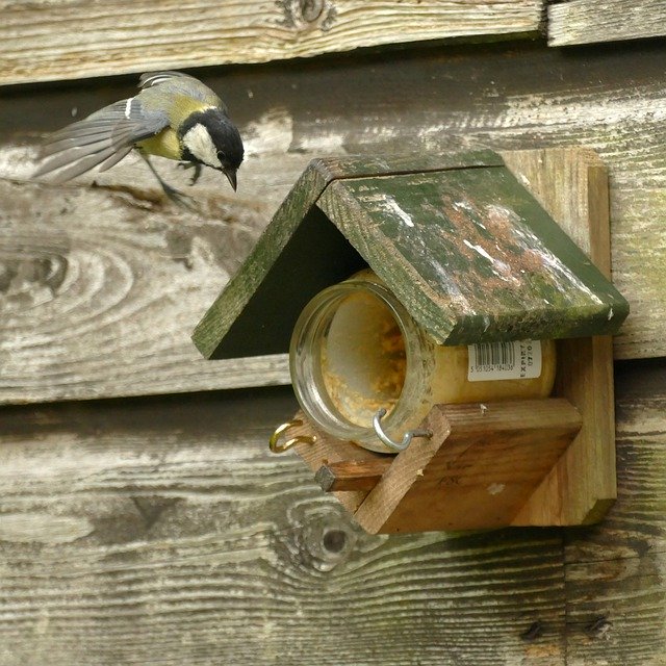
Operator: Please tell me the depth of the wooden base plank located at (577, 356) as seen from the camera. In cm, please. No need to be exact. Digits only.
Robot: 103
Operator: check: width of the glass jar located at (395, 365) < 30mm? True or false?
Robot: false
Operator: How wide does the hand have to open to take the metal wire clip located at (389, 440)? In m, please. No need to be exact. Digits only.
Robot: 0.02
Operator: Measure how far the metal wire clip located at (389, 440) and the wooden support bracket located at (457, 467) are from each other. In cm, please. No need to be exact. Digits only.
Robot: 4
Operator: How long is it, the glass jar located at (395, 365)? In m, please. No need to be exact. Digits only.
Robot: 0.14
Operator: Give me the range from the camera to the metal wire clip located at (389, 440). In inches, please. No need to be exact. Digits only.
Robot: 38
